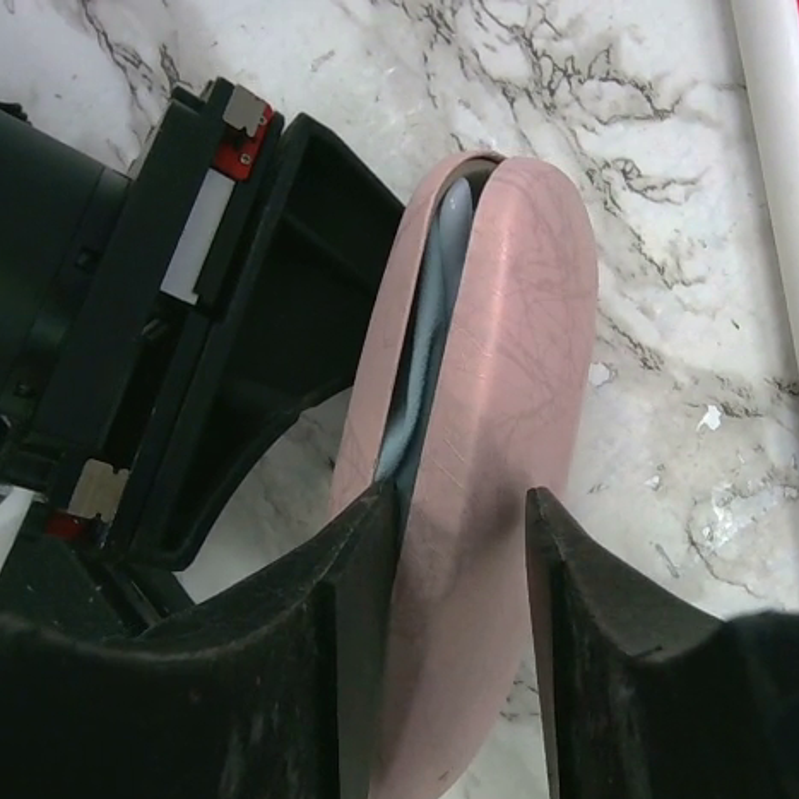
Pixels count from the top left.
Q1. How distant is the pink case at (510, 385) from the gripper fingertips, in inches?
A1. I estimate 1.1 in.

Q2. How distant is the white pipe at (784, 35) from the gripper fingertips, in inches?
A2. I estimate 6.4 in.

